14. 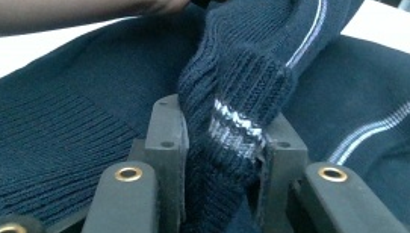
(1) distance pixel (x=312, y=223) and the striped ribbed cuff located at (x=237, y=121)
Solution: 3.3 cm
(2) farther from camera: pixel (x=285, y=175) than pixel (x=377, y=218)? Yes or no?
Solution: Yes
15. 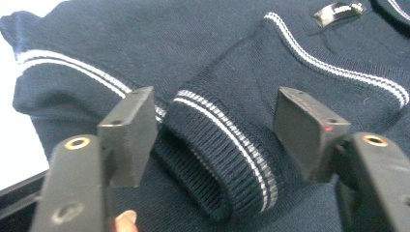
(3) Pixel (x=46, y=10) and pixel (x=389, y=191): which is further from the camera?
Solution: Pixel (x=46, y=10)
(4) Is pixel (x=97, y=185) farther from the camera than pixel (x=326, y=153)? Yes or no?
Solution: No
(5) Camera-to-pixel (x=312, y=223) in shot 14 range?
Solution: 7.0 cm
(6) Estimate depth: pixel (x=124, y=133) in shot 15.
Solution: 7.3 cm
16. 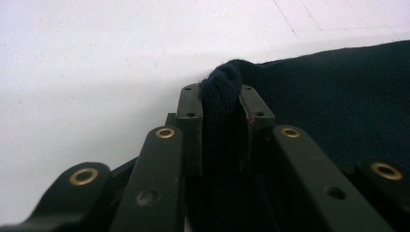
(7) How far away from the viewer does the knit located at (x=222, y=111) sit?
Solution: 9.4 cm
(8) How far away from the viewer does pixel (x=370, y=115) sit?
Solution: 12.7 cm
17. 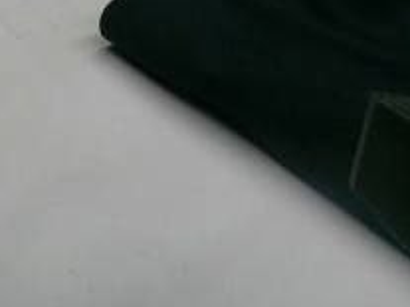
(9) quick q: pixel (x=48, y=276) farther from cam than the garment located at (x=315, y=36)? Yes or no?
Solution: No
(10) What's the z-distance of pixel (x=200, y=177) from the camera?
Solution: 21.1 cm
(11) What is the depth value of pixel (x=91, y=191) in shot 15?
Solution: 5.4 cm
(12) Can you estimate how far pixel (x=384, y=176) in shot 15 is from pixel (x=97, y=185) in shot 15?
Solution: 8.0 cm
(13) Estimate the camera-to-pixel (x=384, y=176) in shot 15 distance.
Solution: 5.8 cm
